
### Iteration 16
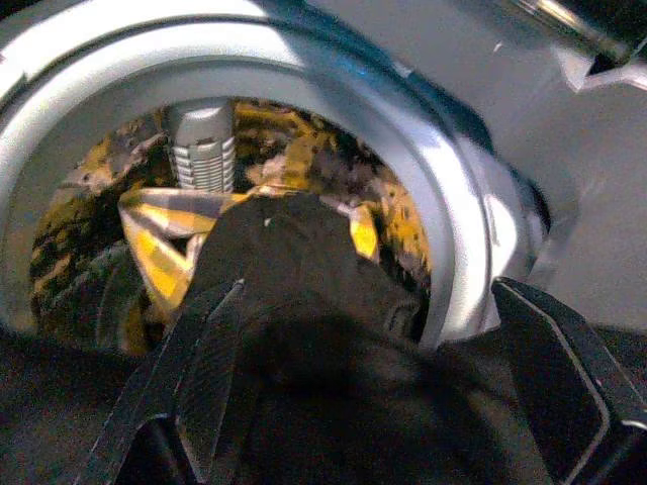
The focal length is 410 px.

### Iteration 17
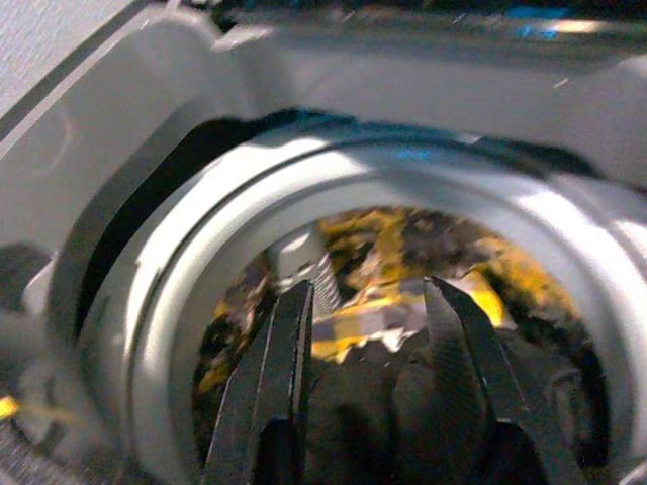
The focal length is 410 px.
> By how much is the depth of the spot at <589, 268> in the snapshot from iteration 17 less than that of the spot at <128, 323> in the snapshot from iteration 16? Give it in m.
0.235
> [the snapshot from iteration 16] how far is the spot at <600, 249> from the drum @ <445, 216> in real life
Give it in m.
0.141
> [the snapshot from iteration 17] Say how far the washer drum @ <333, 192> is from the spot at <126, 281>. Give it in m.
0.209
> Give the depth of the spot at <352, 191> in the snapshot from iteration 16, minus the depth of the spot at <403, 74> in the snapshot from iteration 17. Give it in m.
0.285
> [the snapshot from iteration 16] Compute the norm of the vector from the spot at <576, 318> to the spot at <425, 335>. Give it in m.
0.269
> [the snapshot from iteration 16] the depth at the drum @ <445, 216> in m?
0.336
